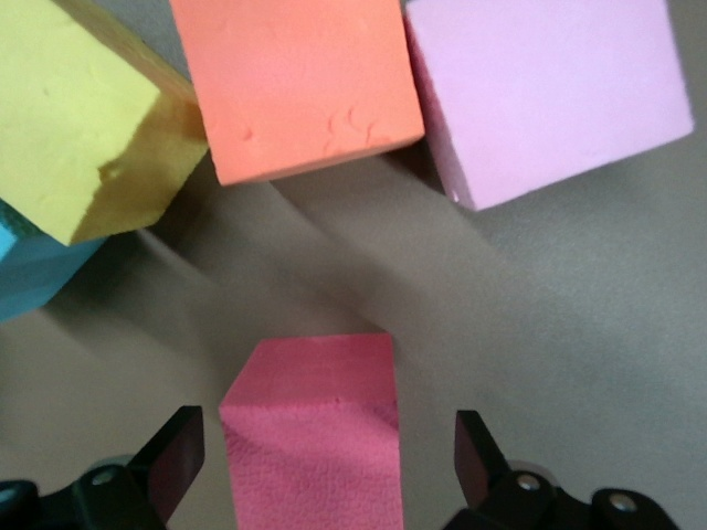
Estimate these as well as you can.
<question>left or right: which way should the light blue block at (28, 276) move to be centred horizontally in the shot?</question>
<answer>right</answer>
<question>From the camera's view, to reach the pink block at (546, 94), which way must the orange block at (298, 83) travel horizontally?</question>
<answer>right</answer>
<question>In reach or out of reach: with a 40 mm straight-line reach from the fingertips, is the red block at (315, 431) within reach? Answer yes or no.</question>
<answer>yes</answer>
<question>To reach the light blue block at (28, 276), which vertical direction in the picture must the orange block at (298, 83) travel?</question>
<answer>down</answer>
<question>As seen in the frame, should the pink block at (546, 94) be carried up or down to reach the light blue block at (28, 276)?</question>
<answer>down</answer>
